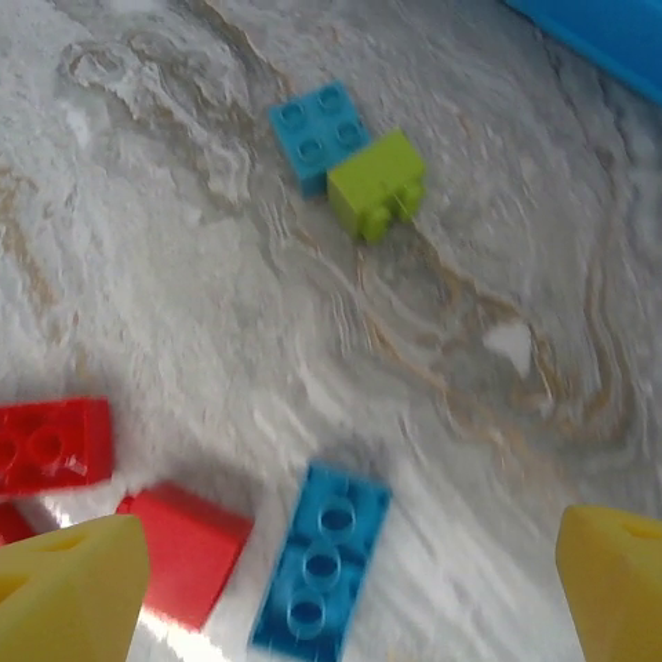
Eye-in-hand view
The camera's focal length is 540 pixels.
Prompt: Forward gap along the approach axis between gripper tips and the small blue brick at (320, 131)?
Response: Still 0.151m.

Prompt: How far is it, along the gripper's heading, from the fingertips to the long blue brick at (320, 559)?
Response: 0.063m forward.

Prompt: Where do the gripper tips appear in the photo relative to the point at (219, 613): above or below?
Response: In the photo, the gripper tips are above the point at (219, 613).

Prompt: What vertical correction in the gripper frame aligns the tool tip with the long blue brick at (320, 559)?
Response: It's 0.077m down in the gripper's frame.

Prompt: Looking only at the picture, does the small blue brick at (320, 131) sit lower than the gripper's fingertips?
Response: No.

